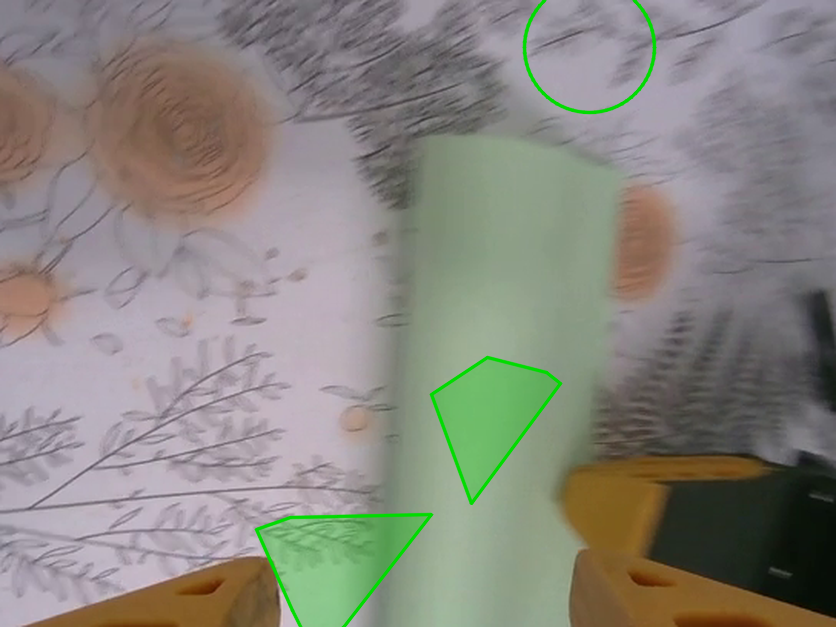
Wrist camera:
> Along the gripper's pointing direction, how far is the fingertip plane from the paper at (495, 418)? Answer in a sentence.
The forward distance from the fingertips along the gripper's axis to the paper at (495, 418) is 10.0 centimeters.
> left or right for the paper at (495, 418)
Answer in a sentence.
Aligning the TCP with the paper at (495, 418) requires a shift to the right.
